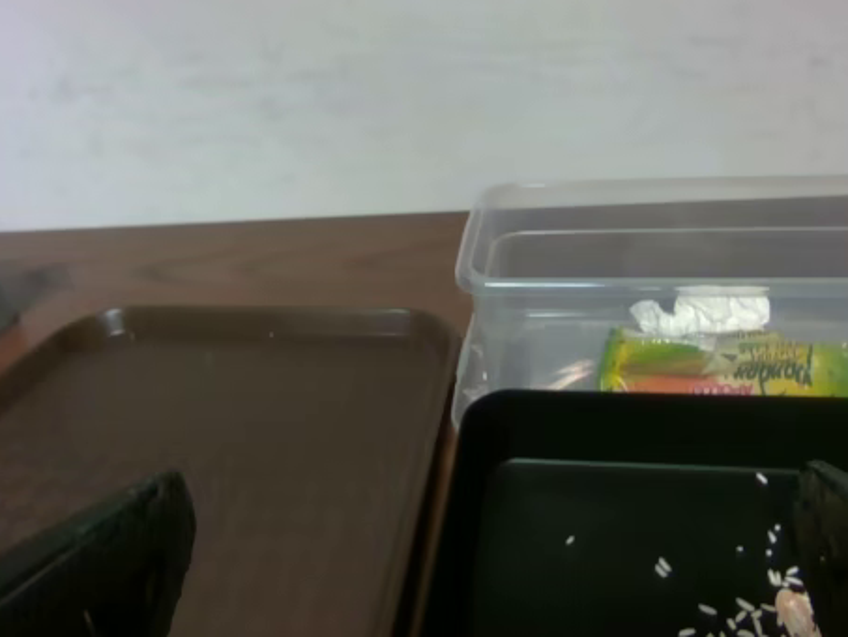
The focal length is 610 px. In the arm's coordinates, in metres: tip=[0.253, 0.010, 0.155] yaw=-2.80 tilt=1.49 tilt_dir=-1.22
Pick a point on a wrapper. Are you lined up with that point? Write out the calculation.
Wrapper: pixel (731, 360)
Spot straight below the gripper: below the picture
Gap right in the picture: about 0.123 m
Gap up in the picture: about 0.199 m
Picture right, in the arm's axes = (cos(yaw), sin(yaw)) = (cos(-2.80), sin(-2.80)) = (-0.942, -0.335)
Picture up, in the arm's axes = (-sin(yaw), cos(yaw)) = (0.335, -0.942)
Move = gap right * picture right + gap up * picture up = 0.123 * (-0.942, -0.335) + 0.199 * (0.335, -0.942) = (-0.049, -0.229) m
Target = tip + move = (0.253, 0.010) + (-0.049, -0.229) = (0.204, -0.219) m
Distance to move = sqrt((-0.049)^2 + (-0.229)^2) = 0.234 m
Lined up (within 0.02 m)? 0.234 >= 0.02, so no
